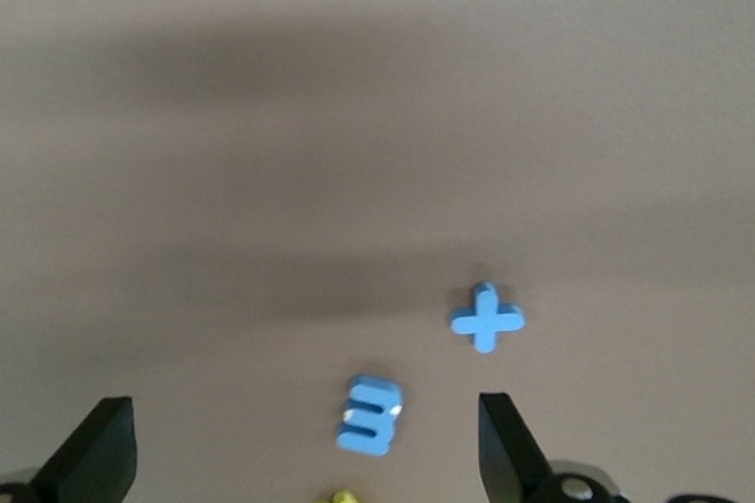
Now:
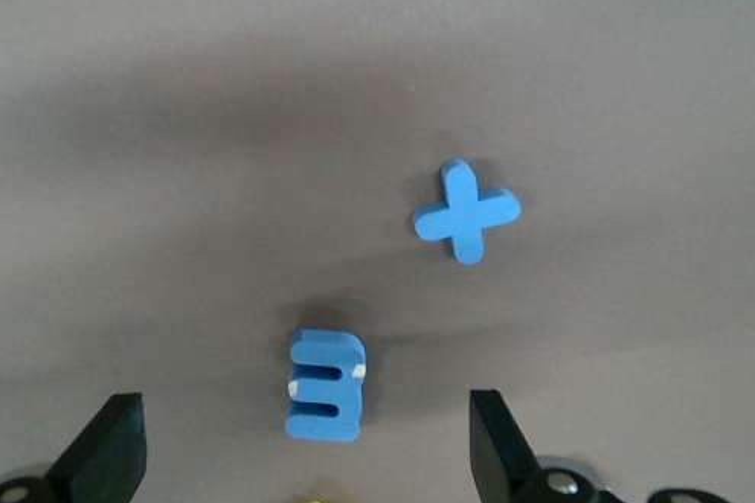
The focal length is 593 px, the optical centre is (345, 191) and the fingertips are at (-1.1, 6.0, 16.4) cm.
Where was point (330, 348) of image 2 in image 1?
[379, 392]
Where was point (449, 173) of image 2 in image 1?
[480, 293]
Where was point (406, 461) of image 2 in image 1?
[418, 474]
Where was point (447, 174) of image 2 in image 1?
[479, 294]
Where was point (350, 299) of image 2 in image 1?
[397, 361]
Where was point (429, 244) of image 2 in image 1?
[457, 336]
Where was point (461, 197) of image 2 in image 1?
[485, 309]
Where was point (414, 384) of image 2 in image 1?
[432, 424]
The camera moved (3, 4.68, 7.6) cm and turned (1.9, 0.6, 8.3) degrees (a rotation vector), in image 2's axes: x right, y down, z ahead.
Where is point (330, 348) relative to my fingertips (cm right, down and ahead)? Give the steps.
In image 1: (379, 392)
Lens distortion: small
Without the rotation = (379, 392) rotated by (-1.9, -0.6, -8.3) degrees = (404, 407)
Disparity in x = 404 − 330 = 74 px
Pixels from centre = 404 − 345 = 59 px
Depth = (focal length × move right − pixels from centre × move ahead) / disparity = (593 × 3 − 59 × 7.6) / 74 = (1779 − 448.4) / 74 = 1330.6 / 74 = 18.0 cm
Right of the camera = (x − centre x) × depth / focal length = (330 − 345) × 18.0 / 593 = -0.5 cm
Down from the camera = (y − centre y) × depth / focal length = (348 − 191) × 18.0 / 593 = 4.8 cm
From the fingertips = (right, down, depth) − fingertips = (-0.5, 4.8, 18.0) − (-1.1, 6.0, 16.4) = (0.6, -1.2, 1.6) cm
Between the fingers? no
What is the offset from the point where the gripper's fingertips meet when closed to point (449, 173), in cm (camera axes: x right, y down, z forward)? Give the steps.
In image 1: (480, 293)
Lens distortion: small
Without the rotation = (480, 293) rotated by (-1.9, -0.6, -8.3) degrees = (489, 293)
Disparity in y = 293 − 173 = 120 px
Pixels from centre = 293 − 191 = 102 px
Depth = (focal length × move down − pixels from centre × move ahead) / disparity = (593 × 4.68 − 102 × 7.6) / 120 = (2775.24 − 775.2) / 120 = 2000.04 / 120 = 16.7 cm
Right of the camera = (x − centre x) × depth / focal length = (449 − 345) × 16.7 / 593 = 2.9 cm
Down from the camera = (y − centre y) × depth / focal length = (173 − 191) × 16.7 / 593 = -0.5 cm
From the fingertips = (right, down, depth) − fingertips = (2.9, -0.5, 16.7) − (-1.1, 6.0, 16.4) = (4.0, -6.5, 0.3) cm
Between the fingers? no
